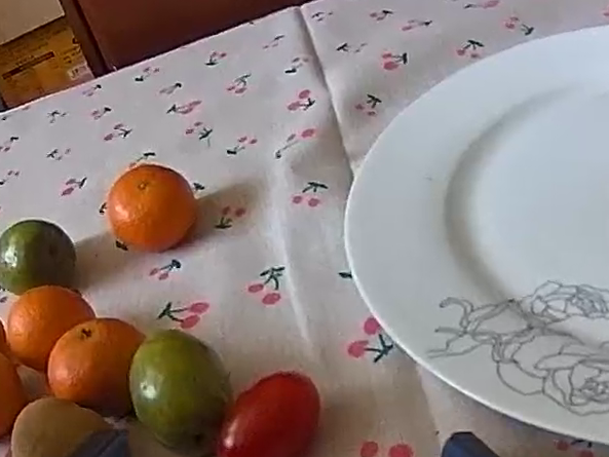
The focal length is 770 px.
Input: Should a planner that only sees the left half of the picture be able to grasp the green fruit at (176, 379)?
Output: yes
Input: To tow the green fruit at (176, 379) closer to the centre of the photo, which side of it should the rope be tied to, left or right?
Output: right
